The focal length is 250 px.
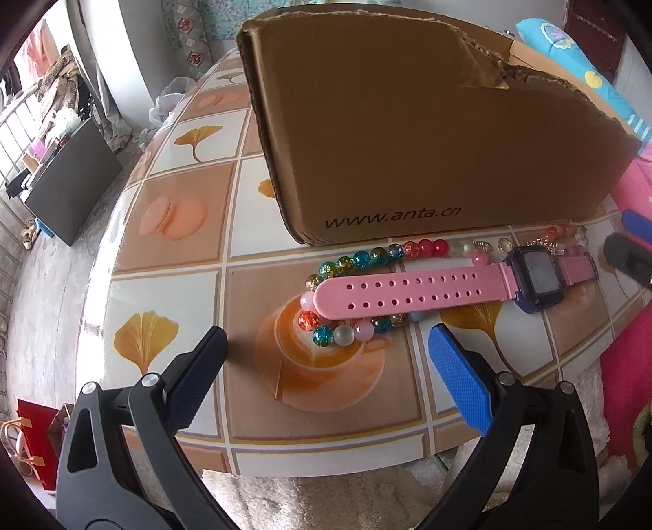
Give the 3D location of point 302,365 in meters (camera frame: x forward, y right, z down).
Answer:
(0.109, -0.012, 0.049)

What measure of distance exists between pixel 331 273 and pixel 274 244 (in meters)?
0.040

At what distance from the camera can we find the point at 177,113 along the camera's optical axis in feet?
0.796

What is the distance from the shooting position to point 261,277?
0.434 ft

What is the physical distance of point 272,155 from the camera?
0.277 ft

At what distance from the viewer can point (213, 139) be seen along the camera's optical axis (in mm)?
202

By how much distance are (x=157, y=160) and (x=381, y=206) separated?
220mm

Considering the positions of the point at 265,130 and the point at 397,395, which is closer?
the point at 265,130

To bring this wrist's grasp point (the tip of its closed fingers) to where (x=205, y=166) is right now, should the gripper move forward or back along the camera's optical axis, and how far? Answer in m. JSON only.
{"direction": "forward", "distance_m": 0.050}

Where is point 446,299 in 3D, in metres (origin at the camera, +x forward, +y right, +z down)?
(0.112, 0.058, 0.020)

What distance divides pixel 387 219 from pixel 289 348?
80 millimetres

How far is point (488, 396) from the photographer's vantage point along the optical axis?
0.057m

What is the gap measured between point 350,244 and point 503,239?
107 mm

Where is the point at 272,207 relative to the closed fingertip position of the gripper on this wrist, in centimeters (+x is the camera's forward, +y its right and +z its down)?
(2.6, -3.6, -6.9)

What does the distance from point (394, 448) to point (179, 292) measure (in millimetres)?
141

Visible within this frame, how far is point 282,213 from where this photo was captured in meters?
0.114

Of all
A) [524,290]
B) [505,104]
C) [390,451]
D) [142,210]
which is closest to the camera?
[505,104]

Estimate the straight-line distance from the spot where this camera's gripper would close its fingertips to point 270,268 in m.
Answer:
0.043

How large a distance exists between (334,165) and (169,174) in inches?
6.74

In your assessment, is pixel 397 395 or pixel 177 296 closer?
pixel 397 395

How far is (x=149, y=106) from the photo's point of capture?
1.039 m

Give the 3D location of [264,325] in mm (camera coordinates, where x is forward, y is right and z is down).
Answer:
(119, -32, 33)

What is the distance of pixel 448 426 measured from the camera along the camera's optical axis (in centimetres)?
9.0

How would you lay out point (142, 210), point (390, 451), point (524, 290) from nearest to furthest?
point (390, 451), point (524, 290), point (142, 210)

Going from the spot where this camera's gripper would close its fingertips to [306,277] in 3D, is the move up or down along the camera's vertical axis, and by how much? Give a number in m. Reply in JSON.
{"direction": "up", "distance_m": 0.026}

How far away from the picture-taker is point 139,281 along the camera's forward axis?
5.12 inches

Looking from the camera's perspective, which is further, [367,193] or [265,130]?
[367,193]
